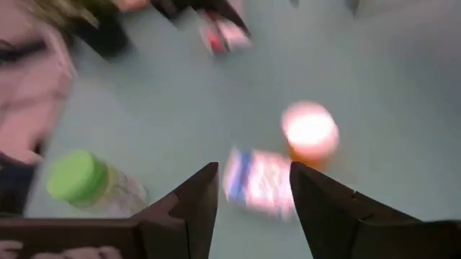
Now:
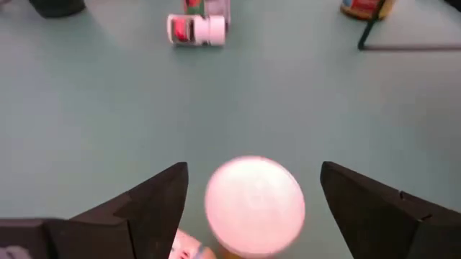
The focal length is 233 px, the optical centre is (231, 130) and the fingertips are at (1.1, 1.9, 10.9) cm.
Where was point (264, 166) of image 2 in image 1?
[311, 117]
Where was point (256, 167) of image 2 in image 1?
[307, 118]
